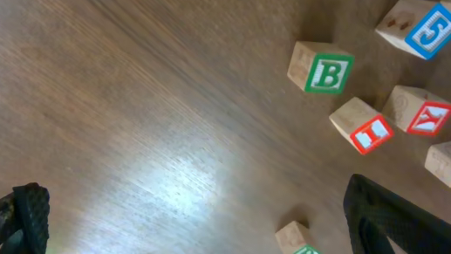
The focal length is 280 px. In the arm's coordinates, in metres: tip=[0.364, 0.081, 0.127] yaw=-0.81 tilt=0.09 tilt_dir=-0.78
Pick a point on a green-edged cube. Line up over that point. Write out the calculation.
Green-edged cube: at (297, 239)
Spot straight below the gripper: (170, 63)
Gap right in the image ~ 0.135 m
Gap up in the image ~ -0.199 m
Image right, in the arm's axes = (cos(yaw), sin(yaw)) = (cos(-0.81), sin(-0.81)) = (0.689, -0.724)
Image up, in the arm's axes = (-sin(yaw), cos(yaw)) = (0.724, 0.689)
Move = gap right * image right + gap up * image up = 0.135 * (0.689, -0.724) + (-0.199) * (0.724, 0.689) = (-0.051, -0.235) m
New position = tip + move = (0.364, 0.081) + (-0.051, -0.235) = (0.313, -0.154) m
Length of the move = sqrt((-0.051)**2 + (-0.235)**2) = 0.240 m
Lined up already (within 0.02 m)? 0.240 >= 0.02, so no
